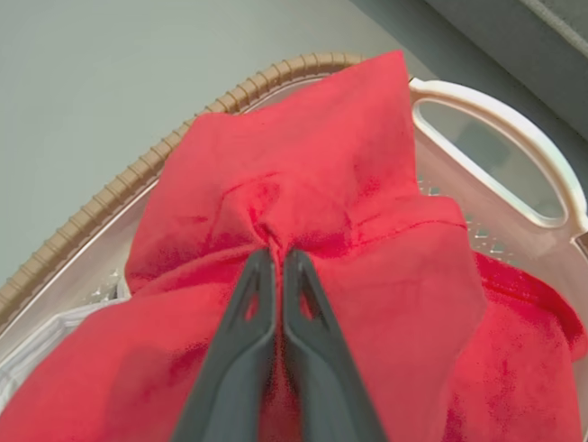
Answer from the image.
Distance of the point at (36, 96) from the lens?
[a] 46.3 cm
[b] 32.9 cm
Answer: [b] 32.9 cm
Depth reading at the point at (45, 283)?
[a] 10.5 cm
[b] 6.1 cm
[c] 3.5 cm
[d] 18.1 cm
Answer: [d] 18.1 cm
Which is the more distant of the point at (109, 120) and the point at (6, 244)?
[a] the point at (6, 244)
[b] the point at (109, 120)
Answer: [b] the point at (109, 120)
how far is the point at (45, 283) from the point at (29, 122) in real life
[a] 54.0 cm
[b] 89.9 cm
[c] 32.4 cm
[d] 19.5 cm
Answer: [d] 19.5 cm
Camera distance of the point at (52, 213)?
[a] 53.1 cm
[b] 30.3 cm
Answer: [b] 30.3 cm
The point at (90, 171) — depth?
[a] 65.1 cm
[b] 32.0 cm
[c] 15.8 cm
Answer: [b] 32.0 cm
